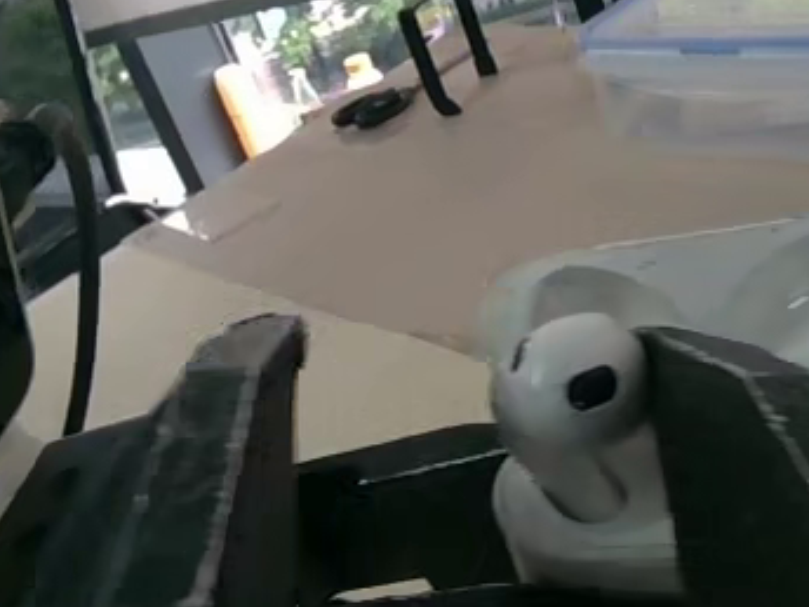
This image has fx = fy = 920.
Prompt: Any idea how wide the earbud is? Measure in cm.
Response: 1.5 centimeters

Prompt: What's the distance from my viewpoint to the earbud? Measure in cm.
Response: 9.0 centimeters

